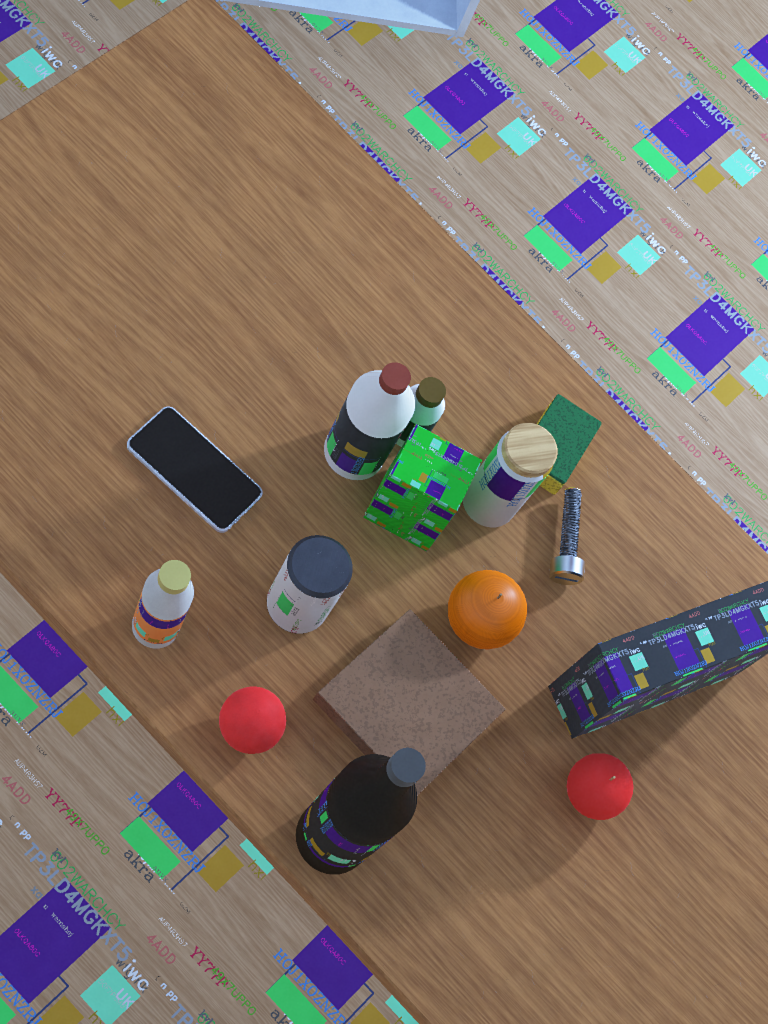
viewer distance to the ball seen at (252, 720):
167 centimeters
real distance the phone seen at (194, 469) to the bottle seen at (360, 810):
47 centimeters
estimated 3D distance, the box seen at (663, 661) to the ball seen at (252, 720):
41 centimeters
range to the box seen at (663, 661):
170 centimeters
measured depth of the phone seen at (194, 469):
182 centimeters
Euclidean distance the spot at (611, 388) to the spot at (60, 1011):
131 centimeters
